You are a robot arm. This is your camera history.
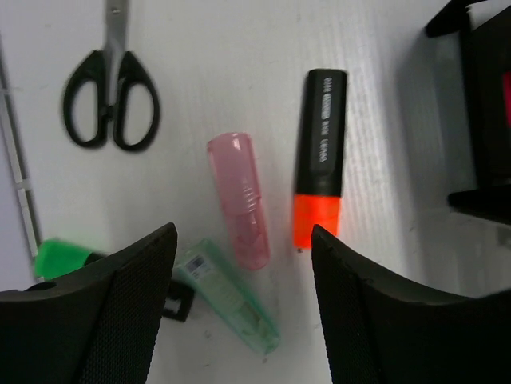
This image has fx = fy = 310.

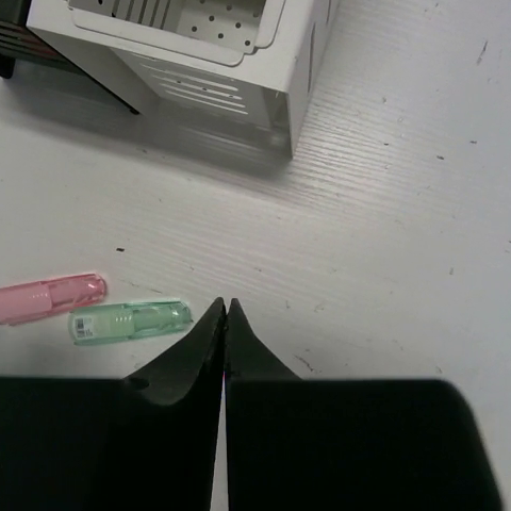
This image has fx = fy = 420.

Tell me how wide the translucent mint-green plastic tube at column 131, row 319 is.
1.0 in
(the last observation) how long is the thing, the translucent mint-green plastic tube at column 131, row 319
3.4 in
